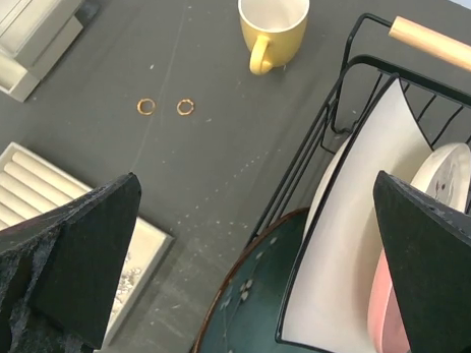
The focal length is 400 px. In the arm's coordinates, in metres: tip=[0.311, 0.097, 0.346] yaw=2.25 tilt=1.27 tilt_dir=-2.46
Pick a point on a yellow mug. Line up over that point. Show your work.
Yellow mug: at (274, 1)
Where the gripper would land: (258, 239)
Offset right in the picture ≈ 0.015 m
Offset up in the picture ≈ 0.294 m
Picture right, in the arm's axes = (cos(yaw), sin(yaw)) = (cos(2.25), sin(2.25)) = (-0.628, 0.778)
Picture up, in the arm's axes = (-sin(yaw), cos(yaw)) = (-0.778, -0.628)
Move = offset right · picture right + offset up · picture up = 0.015 · (-0.628, 0.778) + 0.294 · (-0.778, -0.628) = (-0.238, -0.173) m
New position = tip + move = (0.311, 0.097) + (-0.238, -0.173) = (0.073, -0.076) m
Distance to move = √((-0.238)² + (-0.173)²) = 0.294 m
Lined up before the move (within 0.02 m)? 0.294 ≥ 0.02, so no
